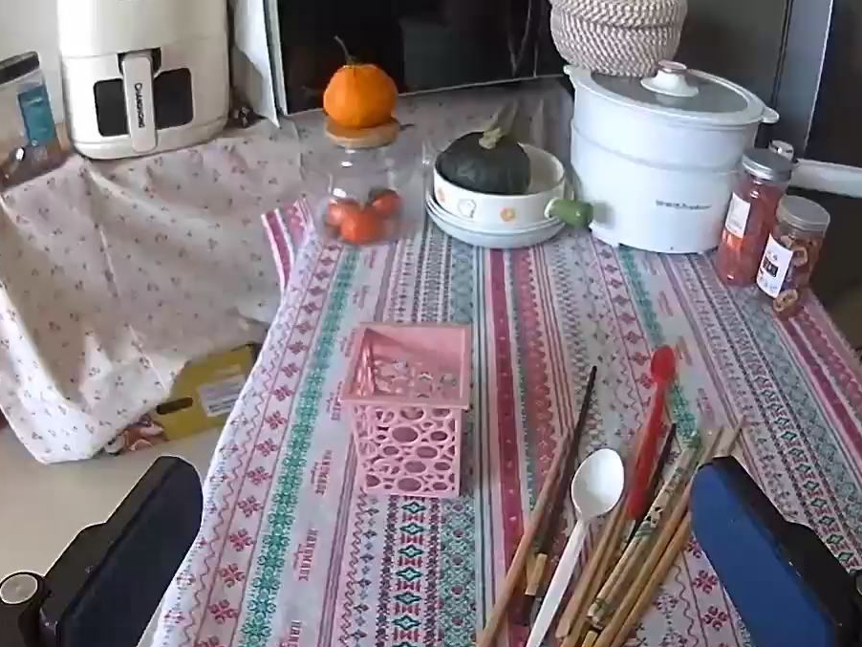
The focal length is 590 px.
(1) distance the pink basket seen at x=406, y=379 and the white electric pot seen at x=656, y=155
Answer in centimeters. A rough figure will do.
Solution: 36 cm
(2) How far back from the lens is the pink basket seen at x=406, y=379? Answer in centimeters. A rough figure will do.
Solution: 43 cm
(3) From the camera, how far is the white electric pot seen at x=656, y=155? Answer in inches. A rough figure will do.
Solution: 23 in
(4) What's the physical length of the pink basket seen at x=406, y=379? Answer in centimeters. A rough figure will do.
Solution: 12 cm
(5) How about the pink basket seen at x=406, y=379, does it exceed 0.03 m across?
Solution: yep
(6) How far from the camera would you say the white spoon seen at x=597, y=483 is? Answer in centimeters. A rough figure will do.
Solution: 40 cm
